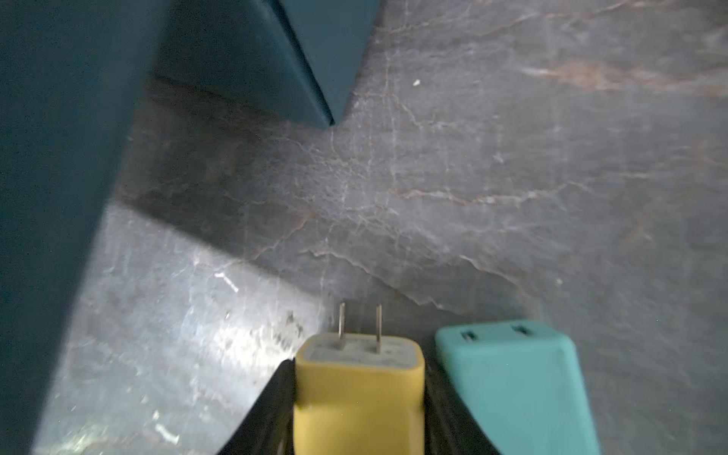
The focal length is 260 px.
The estimated depth of the gripped yellow plug at pixel column 358, row 398 from the camera is 3 in.
From the lens, the spot at pixel column 632, row 73 is about 4 in away.
In the comparison between the spot at pixel column 91, row 323 and the spot at pixel column 533, row 158, the closer to the camera is the spot at pixel column 533, row 158.
Relative to the camera, the spot at pixel column 330, row 242 sits at a depth of 5 in.
From the gripped yellow plug at pixel column 358, row 398 to the spot at pixel column 91, row 323 it is 6 in.
The straight-line distance between the spot at pixel column 533, row 158 and the spot at pixel column 330, row 242 is 4 in.
